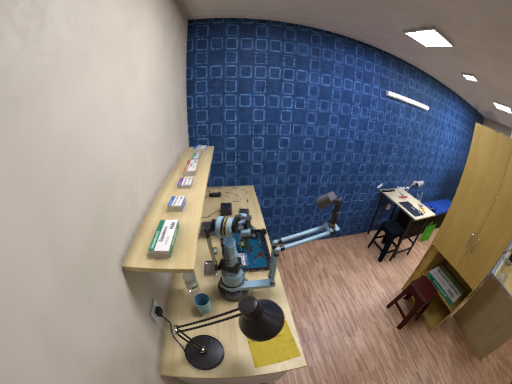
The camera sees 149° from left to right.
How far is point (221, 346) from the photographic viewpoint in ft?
2.074

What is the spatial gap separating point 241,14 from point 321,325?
9.211 feet

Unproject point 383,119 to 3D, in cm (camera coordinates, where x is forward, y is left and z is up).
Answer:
(184.1, -148.4, 84.4)

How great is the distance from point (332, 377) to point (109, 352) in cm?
162.1

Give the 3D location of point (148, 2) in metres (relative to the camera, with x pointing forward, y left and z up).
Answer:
(0.460, 0.458, 0.807)

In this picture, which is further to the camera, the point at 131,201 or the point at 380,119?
the point at 380,119

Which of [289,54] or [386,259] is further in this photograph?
[386,259]

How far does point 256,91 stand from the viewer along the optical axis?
1574 millimetres

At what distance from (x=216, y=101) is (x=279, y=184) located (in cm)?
104.4

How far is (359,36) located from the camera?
1.275m

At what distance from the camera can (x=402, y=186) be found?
2.370 m

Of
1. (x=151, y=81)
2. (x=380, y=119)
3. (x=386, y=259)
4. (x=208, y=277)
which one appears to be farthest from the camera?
(x=386, y=259)

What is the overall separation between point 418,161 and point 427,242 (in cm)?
138.4

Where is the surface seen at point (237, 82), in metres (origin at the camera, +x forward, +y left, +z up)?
(1.513, 0.160, 0.948)

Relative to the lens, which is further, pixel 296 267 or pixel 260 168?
pixel 296 267

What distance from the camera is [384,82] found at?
162.7 centimetres

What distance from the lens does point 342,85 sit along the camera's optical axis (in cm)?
162.2

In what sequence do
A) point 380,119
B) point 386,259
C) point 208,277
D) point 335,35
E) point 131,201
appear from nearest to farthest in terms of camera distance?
point 131,201 < point 208,277 < point 335,35 < point 380,119 < point 386,259

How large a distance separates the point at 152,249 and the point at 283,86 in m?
1.644

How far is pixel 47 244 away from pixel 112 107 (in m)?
0.427

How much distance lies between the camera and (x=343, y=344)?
124.7 centimetres

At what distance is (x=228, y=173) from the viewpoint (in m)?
1.909

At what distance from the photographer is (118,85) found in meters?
0.451
